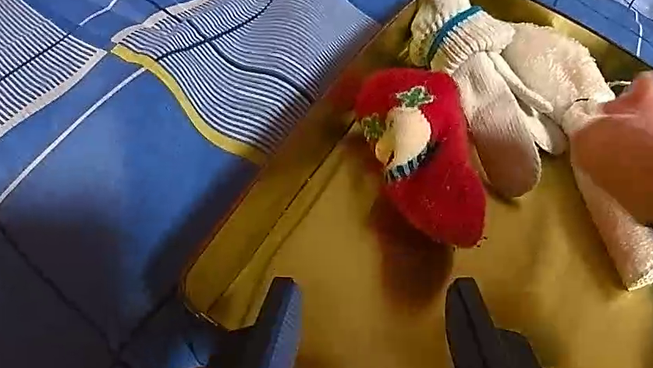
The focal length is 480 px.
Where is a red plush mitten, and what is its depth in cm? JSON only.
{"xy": [411, 115], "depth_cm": 20.8}
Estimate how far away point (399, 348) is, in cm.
17.7
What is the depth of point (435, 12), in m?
0.26
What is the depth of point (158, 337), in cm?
15.5
